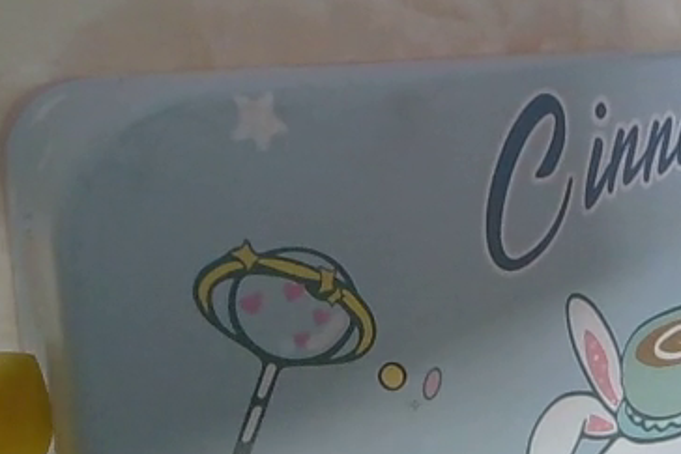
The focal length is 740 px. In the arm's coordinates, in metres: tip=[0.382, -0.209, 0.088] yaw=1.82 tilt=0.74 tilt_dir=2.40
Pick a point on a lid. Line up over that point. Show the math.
Lid: pixel (442, 236)
Spot straight below the gripper: (416, 397)
Error right in the image ≈ 0.000 m
Error up in the image ≈ 0.022 m
Image right, in the arm's axes = (cos(yaw), sin(yaw)) = (cos(1.82), sin(1.82)) = (-0.247, 0.969)
Image up, in the arm's axes = (-sin(yaw), cos(yaw)) = (-0.969, -0.247)
Move = error right × image right + error up × image up = 0.000 × (-0.247, 0.969) + 0.022 × (-0.969, -0.247) = (-0.021, -0.005) m
New position = tip + move = (0.382, -0.209) + (-0.021, -0.005) = (0.361, -0.214) m
Length of the move = √((-0.021)² + (-0.005)²) = 0.022 m
Lined up already (within 0.02 m)? 0.022 ≥ 0.02, so no
